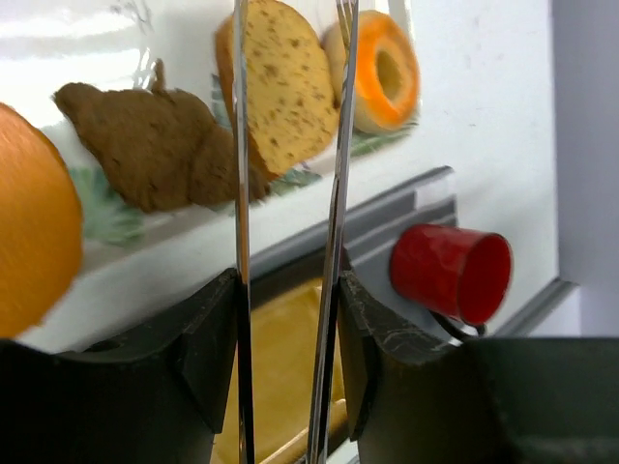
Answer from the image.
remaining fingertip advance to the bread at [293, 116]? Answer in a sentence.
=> Depth-wise, along the approach, the bread at [293, 116] lies in front of the fingers by 15.8 centimeters.
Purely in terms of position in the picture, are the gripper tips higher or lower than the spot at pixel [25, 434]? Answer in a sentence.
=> In the picture, the gripper tips appear higher than the spot at pixel [25, 434].
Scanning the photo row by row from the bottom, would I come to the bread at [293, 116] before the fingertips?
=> No.
